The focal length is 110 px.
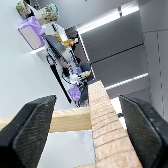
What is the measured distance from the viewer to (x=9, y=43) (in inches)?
14.04

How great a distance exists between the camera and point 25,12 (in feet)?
1.662

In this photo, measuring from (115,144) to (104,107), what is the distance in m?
0.038

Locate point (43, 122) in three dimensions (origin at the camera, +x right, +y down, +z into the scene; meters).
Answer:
(-0.029, 0.028, 0.076)

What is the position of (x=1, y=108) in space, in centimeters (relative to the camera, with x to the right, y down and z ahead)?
(-18.8, 5.6, 24.3)

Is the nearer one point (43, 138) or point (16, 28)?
point (43, 138)

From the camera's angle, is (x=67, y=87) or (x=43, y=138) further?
(x=67, y=87)

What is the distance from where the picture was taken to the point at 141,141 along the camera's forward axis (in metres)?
0.060

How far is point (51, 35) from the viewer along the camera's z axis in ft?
3.195

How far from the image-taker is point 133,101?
2.92 inches

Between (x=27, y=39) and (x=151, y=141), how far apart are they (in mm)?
551

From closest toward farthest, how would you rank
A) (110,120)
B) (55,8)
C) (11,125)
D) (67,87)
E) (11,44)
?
(11,125)
(110,120)
(11,44)
(55,8)
(67,87)

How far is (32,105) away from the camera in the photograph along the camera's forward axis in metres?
0.070

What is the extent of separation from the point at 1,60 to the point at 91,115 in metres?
0.323

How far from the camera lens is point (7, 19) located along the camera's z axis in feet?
1.309

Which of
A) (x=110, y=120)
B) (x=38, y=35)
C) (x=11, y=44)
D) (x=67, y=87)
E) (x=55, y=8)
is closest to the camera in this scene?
(x=110, y=120)

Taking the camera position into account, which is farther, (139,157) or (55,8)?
(55,8)

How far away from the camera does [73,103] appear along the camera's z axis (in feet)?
2.746

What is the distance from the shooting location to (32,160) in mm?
61

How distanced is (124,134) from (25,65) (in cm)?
42.4

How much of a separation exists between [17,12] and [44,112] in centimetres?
59.8

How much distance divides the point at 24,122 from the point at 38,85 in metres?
0.409

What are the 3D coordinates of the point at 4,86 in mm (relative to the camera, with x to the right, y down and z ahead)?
(-202, 8, 274)
